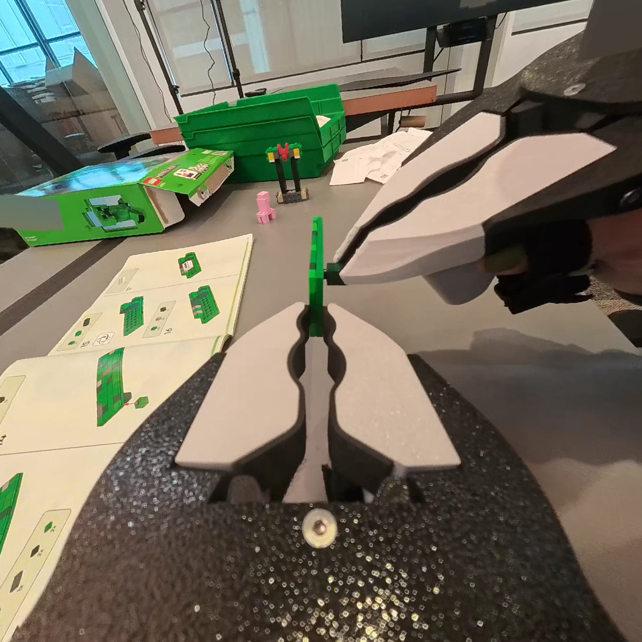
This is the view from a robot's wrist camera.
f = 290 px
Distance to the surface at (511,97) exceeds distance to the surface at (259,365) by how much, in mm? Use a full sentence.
Along the optical axis, the surface at (511,97) is offset behind the surface at (259,365) by 37 mm.
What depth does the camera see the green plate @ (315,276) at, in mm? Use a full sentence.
In camera coordinates, the green plate @ (315,276) has a depth of 124 mm.
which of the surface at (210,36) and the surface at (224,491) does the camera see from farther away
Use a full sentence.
When the surface at (210,36) and the surface at (224,491) are compared by camera distance, the farther is the surface at (210,36).
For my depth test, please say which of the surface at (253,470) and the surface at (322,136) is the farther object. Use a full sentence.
Between the surface at (253,470) and the surface at (322,136), the object deeper in the scene is the surface at (322,136).
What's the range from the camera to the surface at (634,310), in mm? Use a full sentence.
The surface at (634,310) appears at a camera distance of 1042 mm.
